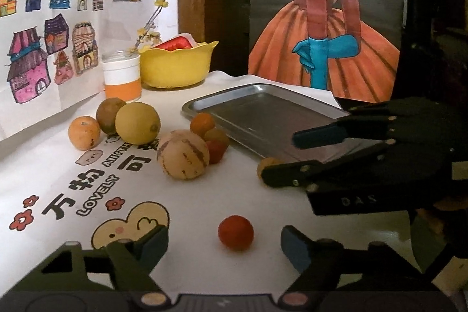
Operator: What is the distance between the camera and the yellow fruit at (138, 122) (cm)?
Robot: ~27.0 cm.
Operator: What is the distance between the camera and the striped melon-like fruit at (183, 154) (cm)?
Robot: ~21.4 cm.
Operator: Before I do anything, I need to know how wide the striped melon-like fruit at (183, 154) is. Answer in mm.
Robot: ~49 mm.
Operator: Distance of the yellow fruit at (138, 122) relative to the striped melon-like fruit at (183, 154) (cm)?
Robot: ~9.7 cm.
